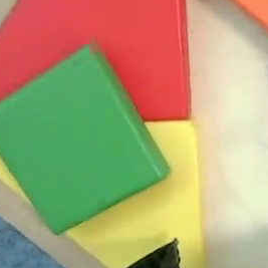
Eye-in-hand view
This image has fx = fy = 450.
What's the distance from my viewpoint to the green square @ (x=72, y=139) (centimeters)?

The green square @ (x=72, y=139) is at a depth of 10.9 centimeters.

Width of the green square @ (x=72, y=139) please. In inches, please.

A gripper closing on the green square @ (x=72, y=139) needs an opening of about 1.4 inches.

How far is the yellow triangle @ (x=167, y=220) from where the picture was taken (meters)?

The camera is separated from the yellow triangle @ (x=167, y=220) by 0.121 meters.

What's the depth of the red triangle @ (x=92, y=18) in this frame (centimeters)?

The camera is separated from the red triangle @ (x=92, y=18) by 10.7 centimeters.

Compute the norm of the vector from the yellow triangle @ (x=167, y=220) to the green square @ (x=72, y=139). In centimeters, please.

From the yellow triangle @ (x=167, y=220) to the green square @ (x=72, y=139) it is 3.2 centimeters.

